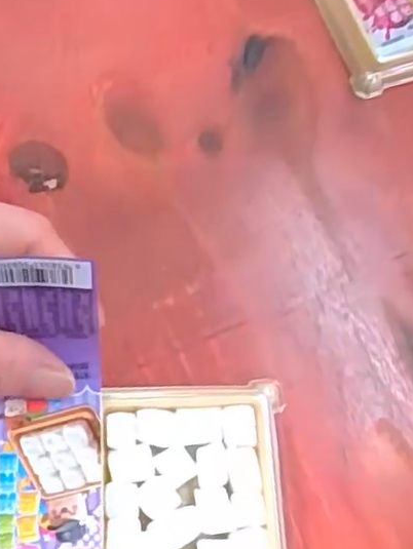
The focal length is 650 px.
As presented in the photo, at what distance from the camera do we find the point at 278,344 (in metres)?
0.248

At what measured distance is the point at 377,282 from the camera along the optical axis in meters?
0.259

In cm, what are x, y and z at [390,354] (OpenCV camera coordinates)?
(6.8, 3.0, 24.9)

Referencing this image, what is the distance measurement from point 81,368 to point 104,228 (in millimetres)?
62

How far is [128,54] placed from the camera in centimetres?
28.6

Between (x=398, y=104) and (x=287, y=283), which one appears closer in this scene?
(x=287, y=283)

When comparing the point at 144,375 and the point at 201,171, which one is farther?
the point at 201,171

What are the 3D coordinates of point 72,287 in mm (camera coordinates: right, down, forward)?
(-42, 4, 201)

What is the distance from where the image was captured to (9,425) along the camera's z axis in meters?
0.214

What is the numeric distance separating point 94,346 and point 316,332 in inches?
3.33

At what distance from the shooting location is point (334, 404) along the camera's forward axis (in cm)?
24.3

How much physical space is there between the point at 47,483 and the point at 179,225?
109 mm

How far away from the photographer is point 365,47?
0.286 metres

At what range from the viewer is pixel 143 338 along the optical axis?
0.801 feet

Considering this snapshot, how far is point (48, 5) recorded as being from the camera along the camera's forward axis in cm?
29.2

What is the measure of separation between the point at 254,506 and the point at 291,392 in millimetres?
44

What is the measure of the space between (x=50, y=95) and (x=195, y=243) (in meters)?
0.092

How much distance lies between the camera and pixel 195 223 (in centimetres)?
26.1

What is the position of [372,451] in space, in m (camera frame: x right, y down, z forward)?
(0.058, 0.063, 0.239)

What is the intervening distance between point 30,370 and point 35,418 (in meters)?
0.021

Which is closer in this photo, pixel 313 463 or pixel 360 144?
pixel 313 463
